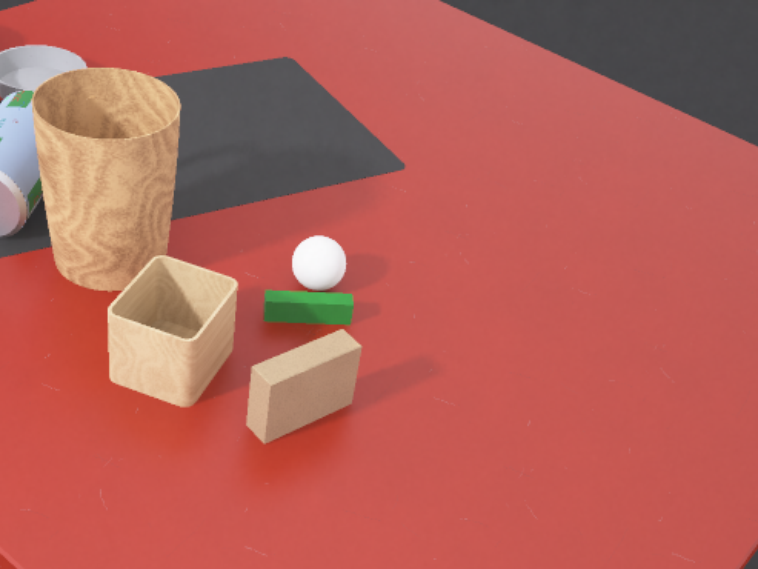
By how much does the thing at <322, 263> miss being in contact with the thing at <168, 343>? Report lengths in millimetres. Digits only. 78
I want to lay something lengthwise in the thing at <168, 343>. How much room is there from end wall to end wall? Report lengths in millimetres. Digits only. 70
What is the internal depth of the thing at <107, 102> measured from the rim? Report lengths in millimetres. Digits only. 126
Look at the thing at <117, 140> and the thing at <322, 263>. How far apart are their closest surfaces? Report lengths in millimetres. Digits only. 94
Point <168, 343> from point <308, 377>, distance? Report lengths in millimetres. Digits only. 91
